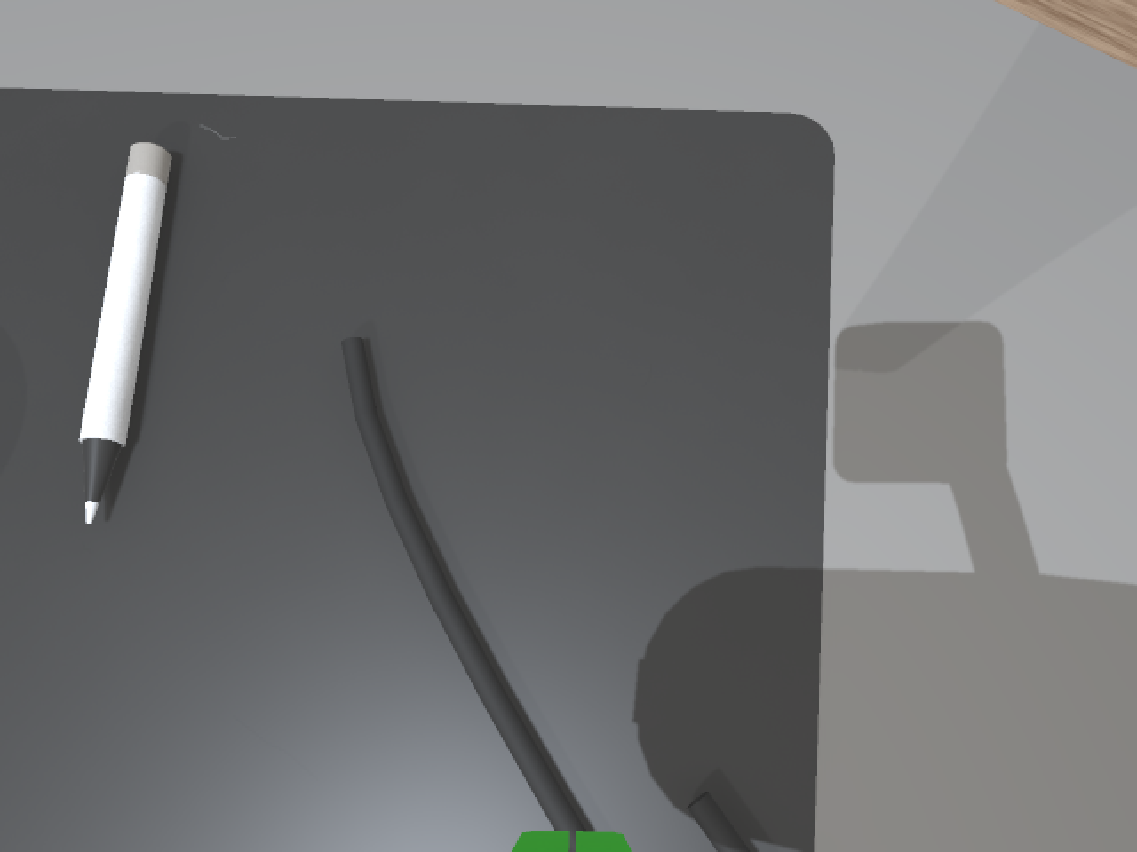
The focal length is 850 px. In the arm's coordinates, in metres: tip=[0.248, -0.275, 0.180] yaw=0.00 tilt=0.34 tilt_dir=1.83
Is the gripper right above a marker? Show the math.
Marker: pixel (123, 318)
Spot straight below the gripper: (606, 777)
Error right in the image ~ -0.148 m
Error up in the image ~ 0.128 m
Image right, in the arm's axes = (cos(yaw), sin(yaw)) = (cos(0.00), sin(0.00)) = (1.000, 0.000)
Image up, in the arm's axes = (-sin(yaw), cos(yaw)) = (0.000, 1.000)
Move = error right * image right + error up * image up = -0.148 * (1.000, 0.000) + 0.128 * (0.000, 1.000) = (-0.148, 0.128) m
New position = tip + move = (0.248, -0.275) + (-0.148, 0.128) = (0.100, -0.147) m
Distance to move = sqrt((-0.148)**2 + 0.128**2) = 0.196 m
Lined up (within 0.02 m)? 0.196 >= 0.02, so no
